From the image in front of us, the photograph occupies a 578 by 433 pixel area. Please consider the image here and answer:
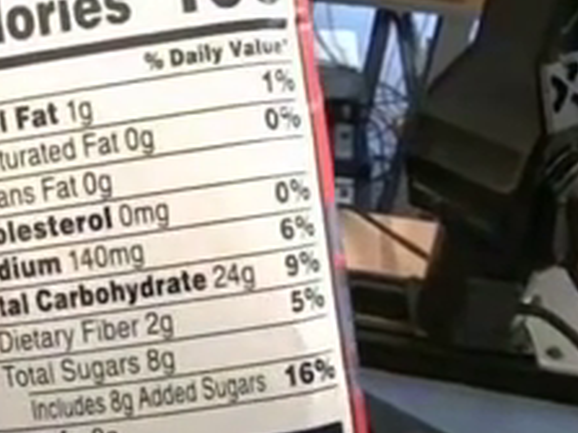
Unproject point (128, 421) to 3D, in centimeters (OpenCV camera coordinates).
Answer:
(-1.5, 1.9, 7.8)

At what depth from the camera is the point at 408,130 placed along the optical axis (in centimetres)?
46.3

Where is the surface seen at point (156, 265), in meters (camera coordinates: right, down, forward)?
(-0.012, 0.005, 0.079)

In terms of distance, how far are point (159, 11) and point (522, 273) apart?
0.419 meters

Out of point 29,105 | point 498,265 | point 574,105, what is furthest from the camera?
point 498,265

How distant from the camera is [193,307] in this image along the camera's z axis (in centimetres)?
7.9

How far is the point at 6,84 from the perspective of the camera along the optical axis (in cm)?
7.7

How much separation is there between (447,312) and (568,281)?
0.238ft

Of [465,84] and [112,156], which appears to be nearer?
[112,156]

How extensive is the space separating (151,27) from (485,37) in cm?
36.8

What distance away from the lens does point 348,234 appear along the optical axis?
0.596m

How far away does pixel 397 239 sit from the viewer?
1.935 feet

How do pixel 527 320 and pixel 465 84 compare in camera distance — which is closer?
pixel 465 84

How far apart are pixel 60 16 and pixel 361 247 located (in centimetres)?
51.1

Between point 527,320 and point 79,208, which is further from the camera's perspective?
point 527,320

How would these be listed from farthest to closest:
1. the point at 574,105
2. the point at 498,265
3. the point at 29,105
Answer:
the point at 498,265
the point at 574,105
the point at 29,105

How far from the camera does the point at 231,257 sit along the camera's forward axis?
0.080 metres

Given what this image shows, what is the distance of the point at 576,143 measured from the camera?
1.403 feet

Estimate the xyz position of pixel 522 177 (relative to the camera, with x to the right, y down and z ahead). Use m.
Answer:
(0.103, -0.017, 0.424)

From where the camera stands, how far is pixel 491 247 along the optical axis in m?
0.464

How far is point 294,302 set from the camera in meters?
0.081

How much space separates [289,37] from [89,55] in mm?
18
